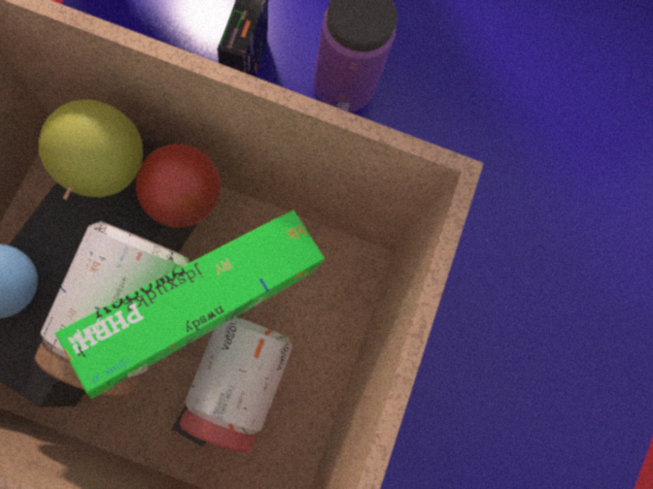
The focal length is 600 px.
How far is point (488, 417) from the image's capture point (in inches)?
23.04

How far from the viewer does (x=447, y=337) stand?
0.601 meters

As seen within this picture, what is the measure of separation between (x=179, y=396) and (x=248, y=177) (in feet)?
0.709

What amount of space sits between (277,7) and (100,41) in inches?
12.36

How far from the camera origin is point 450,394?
587mm

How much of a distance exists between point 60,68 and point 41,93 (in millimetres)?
86

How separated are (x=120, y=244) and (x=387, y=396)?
20.5 cm

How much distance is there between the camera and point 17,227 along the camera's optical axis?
58.1 cm

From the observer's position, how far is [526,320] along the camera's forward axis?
614 mm

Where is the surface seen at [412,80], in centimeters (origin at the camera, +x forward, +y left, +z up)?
(67.3, -9.6, 18.4)

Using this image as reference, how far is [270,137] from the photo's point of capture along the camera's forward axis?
46.1cm

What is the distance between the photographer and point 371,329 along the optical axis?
550 millimetres

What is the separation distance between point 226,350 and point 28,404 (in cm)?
21.1

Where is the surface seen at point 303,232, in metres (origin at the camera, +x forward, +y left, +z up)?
(0.430, 0.017, 0.009)

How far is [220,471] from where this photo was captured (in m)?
0.544

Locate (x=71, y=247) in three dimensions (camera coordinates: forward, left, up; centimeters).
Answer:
(49.0, 21.2, -0.3)

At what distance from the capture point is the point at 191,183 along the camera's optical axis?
0.450 meters

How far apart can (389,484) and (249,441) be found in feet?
0.509
